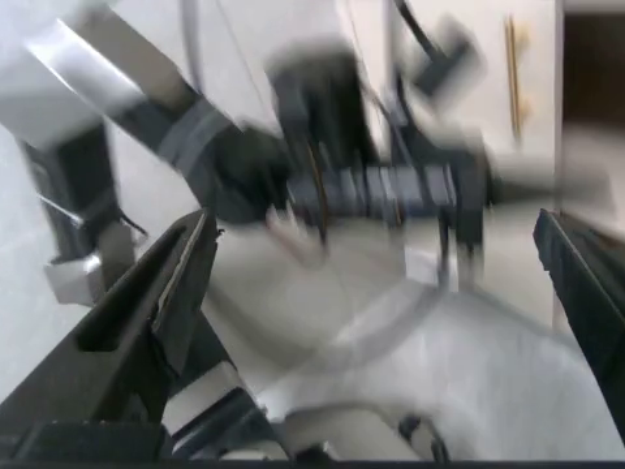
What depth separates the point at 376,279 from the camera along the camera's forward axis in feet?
3.857

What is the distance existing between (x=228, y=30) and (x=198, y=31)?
0.166ft

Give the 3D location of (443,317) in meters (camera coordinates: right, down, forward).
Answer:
(0.339, 0.213, 1.070)

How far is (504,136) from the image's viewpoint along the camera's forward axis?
63.3 centimetres

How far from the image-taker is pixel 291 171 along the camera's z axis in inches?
13.12

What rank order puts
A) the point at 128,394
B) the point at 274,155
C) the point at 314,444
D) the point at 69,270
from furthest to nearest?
the point at 314,444 → the point at 69,270 → the point at 274,155 → the point at 128,394

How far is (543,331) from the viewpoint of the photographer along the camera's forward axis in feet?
3.045

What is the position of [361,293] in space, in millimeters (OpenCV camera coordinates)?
(138, 164, 1172)

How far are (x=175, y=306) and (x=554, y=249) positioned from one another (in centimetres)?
9.7

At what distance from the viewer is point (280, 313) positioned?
106.0 cm

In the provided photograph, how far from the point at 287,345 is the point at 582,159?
79.7cm

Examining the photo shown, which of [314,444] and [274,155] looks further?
[314,444]

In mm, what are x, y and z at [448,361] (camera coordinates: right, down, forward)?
(326, 304, 989)

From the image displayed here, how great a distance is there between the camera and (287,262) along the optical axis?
100.3 cm

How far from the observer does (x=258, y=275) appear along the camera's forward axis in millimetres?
979

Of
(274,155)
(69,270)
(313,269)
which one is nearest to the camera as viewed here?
(274,155)

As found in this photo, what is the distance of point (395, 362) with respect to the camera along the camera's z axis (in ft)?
3.452

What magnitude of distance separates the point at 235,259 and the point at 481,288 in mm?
567

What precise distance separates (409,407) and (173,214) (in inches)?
26.24

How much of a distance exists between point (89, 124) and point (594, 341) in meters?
0.397

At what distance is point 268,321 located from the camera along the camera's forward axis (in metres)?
1.051

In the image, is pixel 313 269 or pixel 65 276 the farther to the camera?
pixel 313 269

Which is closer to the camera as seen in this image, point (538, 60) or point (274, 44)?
point (538, 60)
